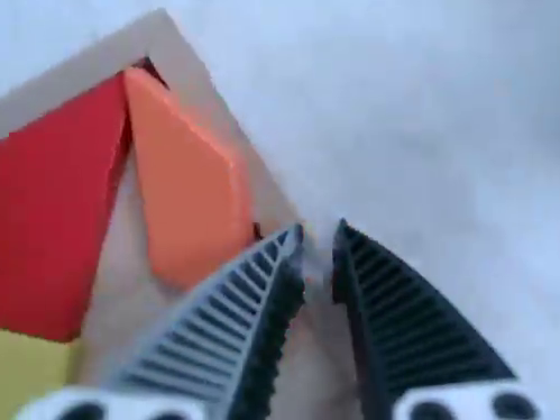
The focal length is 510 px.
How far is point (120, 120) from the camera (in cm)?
12.9
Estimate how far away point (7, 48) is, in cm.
13.4
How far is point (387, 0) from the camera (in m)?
0.139
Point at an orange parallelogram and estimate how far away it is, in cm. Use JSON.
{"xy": [187, 190], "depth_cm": 12.6}
